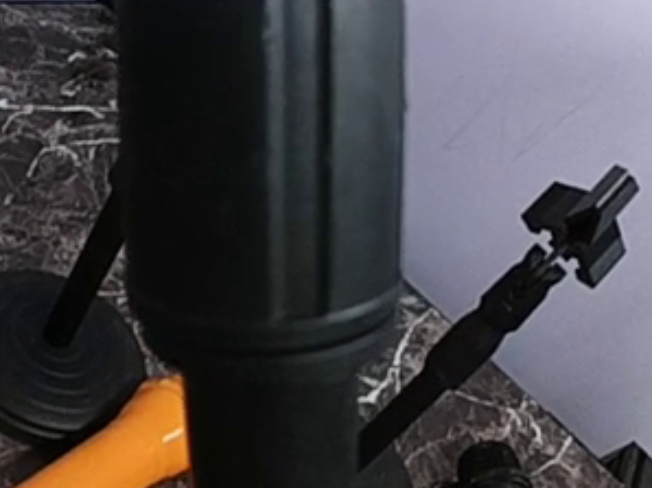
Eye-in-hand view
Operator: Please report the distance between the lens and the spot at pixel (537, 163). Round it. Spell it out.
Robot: sixty-six centimetres
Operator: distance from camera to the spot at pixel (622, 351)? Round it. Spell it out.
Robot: sixty-six centimetres
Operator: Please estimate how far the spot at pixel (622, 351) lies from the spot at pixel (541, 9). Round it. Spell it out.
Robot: thirty-two centimetres
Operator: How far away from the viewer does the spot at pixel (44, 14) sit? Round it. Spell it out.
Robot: sixty-seven centimetres
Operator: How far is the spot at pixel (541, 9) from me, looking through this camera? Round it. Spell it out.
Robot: sixty-three centimetres
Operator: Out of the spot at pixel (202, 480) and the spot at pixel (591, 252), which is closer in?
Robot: the spot at pixel (202, 480)
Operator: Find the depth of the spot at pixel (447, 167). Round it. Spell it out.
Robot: seventy centimetres
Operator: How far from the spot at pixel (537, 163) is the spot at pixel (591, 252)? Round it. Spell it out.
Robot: thirty-four centimetres
